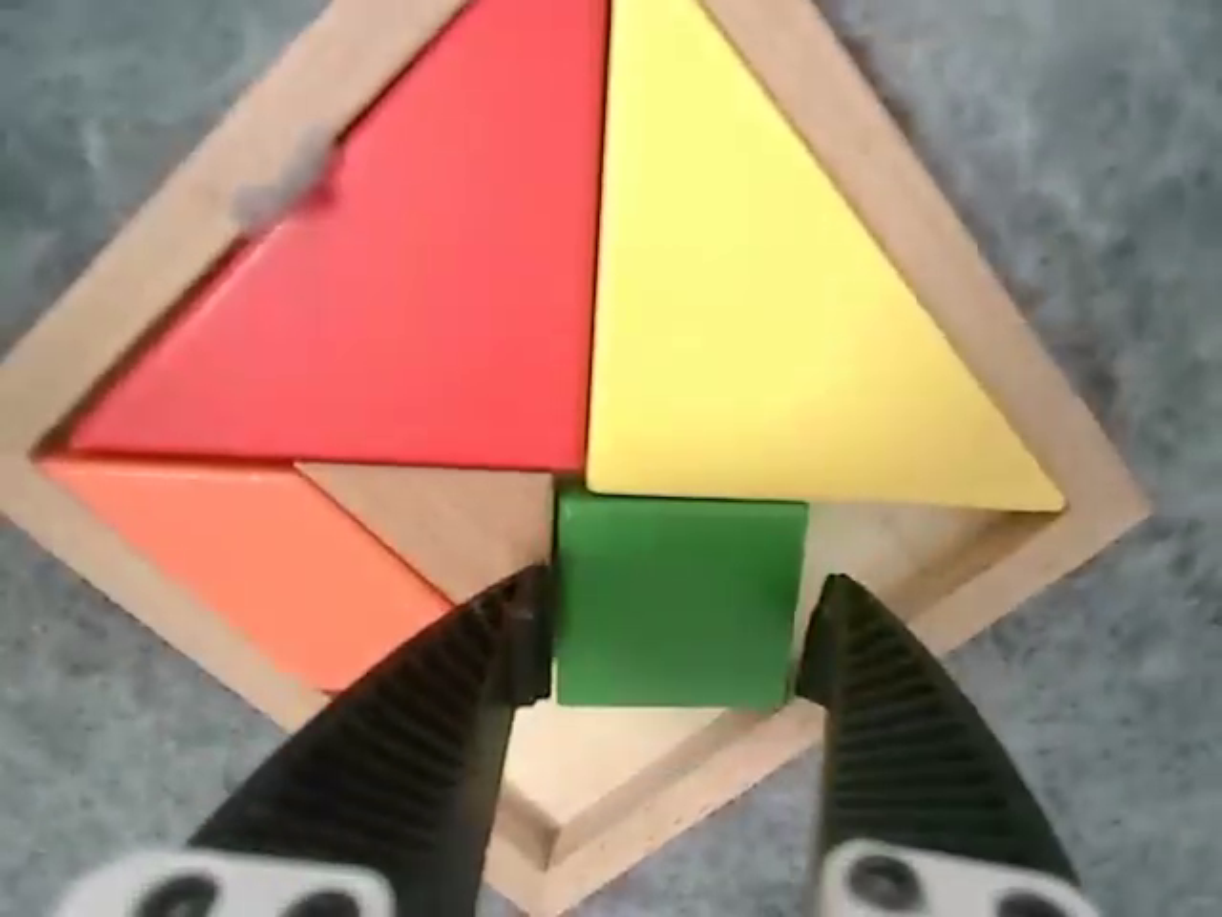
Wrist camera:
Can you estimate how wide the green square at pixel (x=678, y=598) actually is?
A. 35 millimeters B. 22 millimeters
A
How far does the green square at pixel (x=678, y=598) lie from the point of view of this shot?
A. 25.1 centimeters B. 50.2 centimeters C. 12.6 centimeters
C
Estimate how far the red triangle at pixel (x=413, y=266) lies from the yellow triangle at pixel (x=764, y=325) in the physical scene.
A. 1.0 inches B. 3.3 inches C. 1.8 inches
C
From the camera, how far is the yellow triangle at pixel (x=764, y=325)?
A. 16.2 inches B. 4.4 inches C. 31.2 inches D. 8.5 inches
B
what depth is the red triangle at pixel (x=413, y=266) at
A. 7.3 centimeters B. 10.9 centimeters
B
